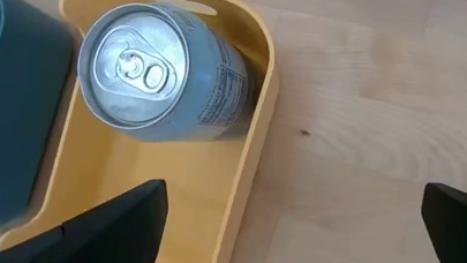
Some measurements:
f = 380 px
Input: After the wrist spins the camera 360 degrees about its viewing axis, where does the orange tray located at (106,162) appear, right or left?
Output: left
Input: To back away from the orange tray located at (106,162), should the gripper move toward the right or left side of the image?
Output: right
